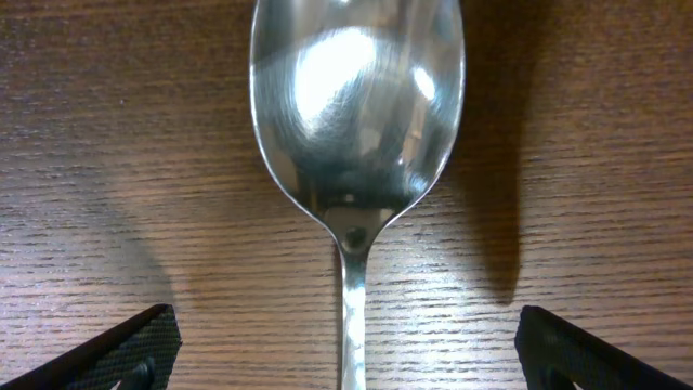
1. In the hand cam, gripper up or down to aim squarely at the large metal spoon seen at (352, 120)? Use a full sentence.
In the gripper's camera frame, the direction toward the large metal spoon seen at (352, 120) is up.
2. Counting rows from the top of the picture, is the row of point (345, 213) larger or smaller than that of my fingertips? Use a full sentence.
The row number is smaller for point (345, 213).
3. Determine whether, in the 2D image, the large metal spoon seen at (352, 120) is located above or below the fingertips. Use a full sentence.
In the 2D image, the large metal spoon seen at (352, 120) is above the fingertips.
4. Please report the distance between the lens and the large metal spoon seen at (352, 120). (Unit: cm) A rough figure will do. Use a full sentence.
The large metal spoon seen at (352, 120) appears at a camera distance of 7cm.
